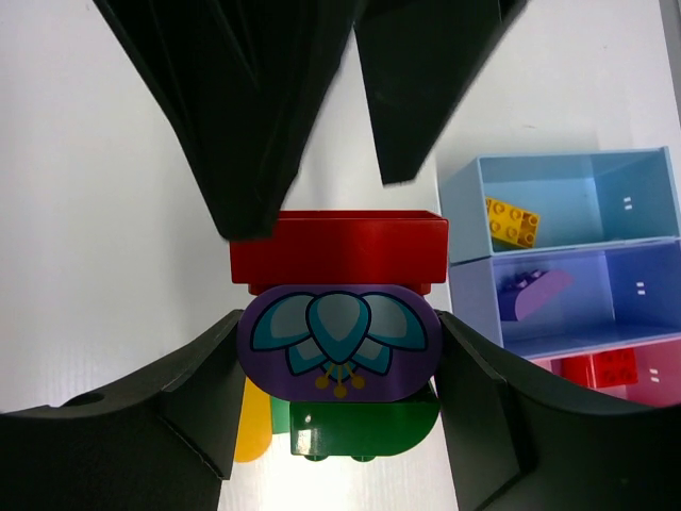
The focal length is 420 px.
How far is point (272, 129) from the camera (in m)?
0.078
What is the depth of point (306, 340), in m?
0.124
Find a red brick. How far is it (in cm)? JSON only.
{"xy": [338, 247], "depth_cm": 12.0}
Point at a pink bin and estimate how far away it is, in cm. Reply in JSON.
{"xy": [649, 378], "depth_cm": 35.6}
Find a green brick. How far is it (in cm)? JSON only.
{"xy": [362, 426], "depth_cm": 13.1}
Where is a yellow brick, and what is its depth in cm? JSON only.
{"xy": [512, 221], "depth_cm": 35.3}
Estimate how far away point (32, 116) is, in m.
0.312
